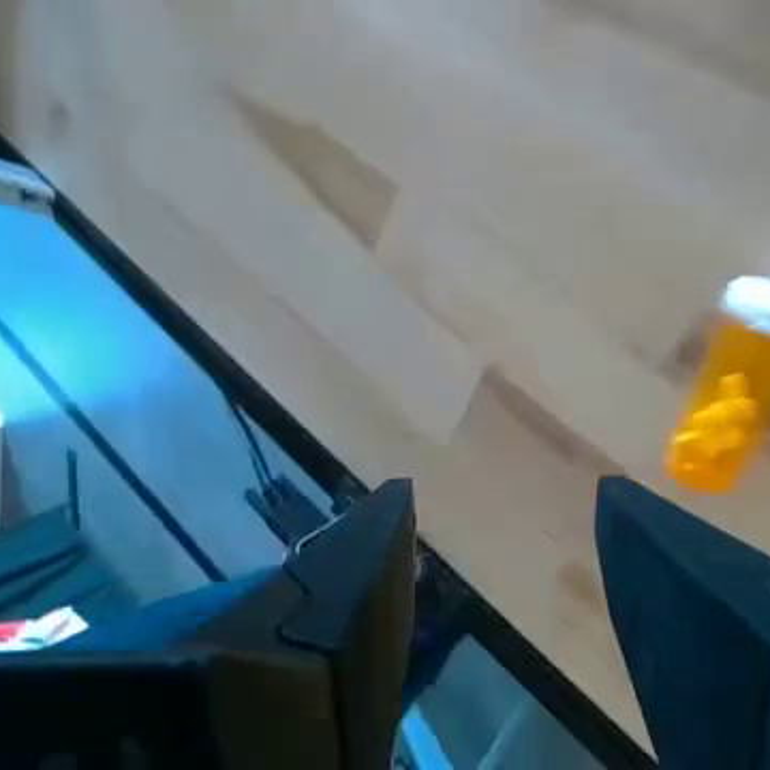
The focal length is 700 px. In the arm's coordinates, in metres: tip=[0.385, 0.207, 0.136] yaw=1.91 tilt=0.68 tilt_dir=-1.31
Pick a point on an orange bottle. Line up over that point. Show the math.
Orange bottle: at (747, 386)
Where the gripper would land: (754, 352)
Offset right in the image ≈ -0.001 m
Offset up in the image ≈ -0.012 m
Image right, in the arm's axes = (cos(yaw), sin(yaw)) = (cos(1.91), sin(1.91)) = (-0.333, 0.943)
Image up, in the arm's axes = (-sin(yaw), cos(yaw)) = (-0.943, -0.333)
Move = offset right × image right + offset up × image up = -0.001 × (-0.333, 0.943) + (-0.012) × (-0.943, -0.333) = (0.012, 0.003) m
Target = tip + move = (0.385, 0.207) + (0.012, 0.003) = (0.397, 0.210) m
Length of the move = √(0.012² + 0.003²) = 0.012 m
Already lined up (within 0.02 m)? 0.012 < 0.02, so yes
